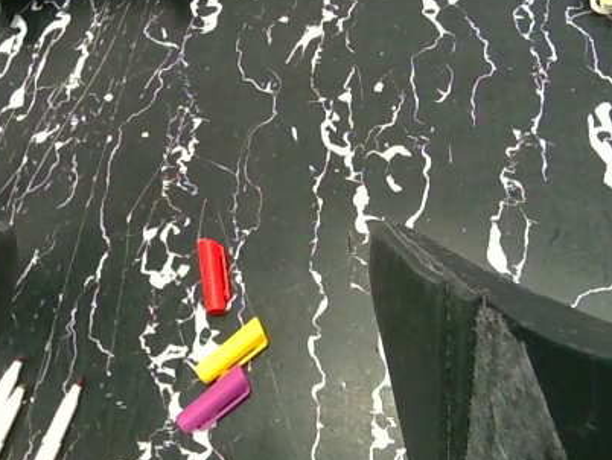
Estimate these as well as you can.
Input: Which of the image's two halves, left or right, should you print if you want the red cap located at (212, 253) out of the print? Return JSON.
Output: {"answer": "right"}
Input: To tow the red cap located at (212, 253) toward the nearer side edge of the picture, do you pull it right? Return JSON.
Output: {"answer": "no"}
